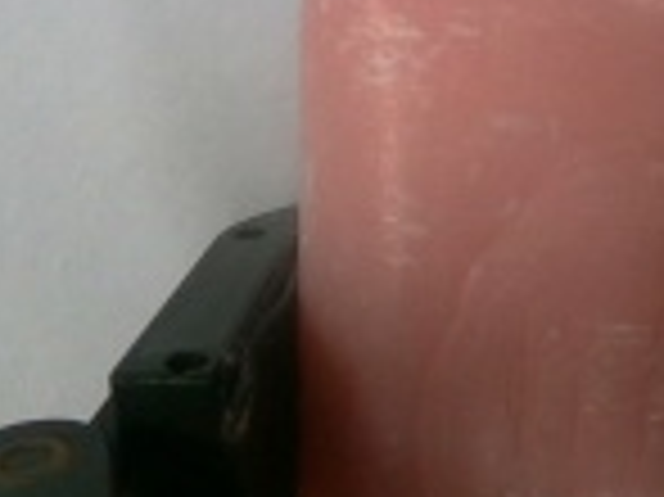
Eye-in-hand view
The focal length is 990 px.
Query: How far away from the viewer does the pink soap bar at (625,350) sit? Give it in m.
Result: It's roughly 0.065 metres from the lens.
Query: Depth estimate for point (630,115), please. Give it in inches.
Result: It's about 2.5 inches away.
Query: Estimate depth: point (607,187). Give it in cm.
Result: Roughly 6.4 centimetres.
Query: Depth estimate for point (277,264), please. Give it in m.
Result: I'd say 0.082 metres.
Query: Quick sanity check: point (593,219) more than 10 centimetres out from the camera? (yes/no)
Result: no
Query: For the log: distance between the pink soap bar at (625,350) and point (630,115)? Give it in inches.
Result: Roughly 0.6 inches in a straight line.
